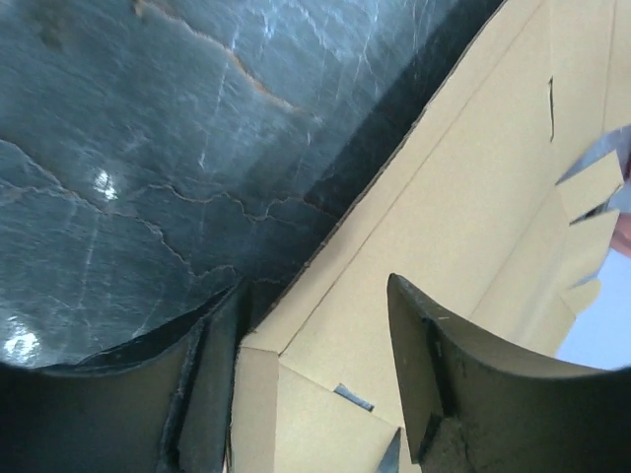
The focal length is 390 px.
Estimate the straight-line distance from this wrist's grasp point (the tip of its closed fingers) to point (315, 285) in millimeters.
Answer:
11

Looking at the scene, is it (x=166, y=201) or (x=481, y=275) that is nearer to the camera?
(x=166, y=201)

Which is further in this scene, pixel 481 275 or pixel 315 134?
pixel 481 275

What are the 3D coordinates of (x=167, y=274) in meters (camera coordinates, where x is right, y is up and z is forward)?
(-0.051, -0.012, 0.127)

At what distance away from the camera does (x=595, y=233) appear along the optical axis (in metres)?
0.421

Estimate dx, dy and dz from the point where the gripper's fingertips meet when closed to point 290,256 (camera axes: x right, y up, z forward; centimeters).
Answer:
(-1.1, 1.1, 1.2)

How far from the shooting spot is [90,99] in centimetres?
9.6

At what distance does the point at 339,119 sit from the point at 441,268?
5.10 inches

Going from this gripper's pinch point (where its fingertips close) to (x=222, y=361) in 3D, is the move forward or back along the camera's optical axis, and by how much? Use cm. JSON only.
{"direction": "back", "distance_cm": 4.2}

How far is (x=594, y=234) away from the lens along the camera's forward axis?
0.422 metres

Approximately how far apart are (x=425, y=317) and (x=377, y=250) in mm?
88

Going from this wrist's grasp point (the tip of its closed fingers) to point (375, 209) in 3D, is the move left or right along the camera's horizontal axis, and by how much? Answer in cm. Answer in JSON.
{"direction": "right", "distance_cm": 2.6}

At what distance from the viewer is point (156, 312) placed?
129mm

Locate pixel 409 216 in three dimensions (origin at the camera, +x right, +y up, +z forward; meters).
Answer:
(0.045, 0.011, 0.198)

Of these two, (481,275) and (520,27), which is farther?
(481,275)

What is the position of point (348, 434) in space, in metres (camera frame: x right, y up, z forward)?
(0.017, -0.122, 0.239)

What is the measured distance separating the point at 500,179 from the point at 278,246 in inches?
6.79

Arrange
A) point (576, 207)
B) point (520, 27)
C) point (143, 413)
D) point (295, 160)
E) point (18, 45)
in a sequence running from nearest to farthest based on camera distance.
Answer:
point (143, 413) < point (18, 45) < point (295, 160) < point (520, 27) < point (576, 207)

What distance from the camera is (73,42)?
0.296 ft

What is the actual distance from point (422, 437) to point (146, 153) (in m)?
0.105

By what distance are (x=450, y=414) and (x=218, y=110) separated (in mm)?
103

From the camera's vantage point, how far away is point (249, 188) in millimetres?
137

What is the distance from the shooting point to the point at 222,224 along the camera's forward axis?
13.5cm

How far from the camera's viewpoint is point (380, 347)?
0.226 m

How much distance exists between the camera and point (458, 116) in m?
0.191

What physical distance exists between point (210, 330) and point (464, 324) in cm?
6.4

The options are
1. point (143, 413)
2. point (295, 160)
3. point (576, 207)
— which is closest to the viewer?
point (143, 413)
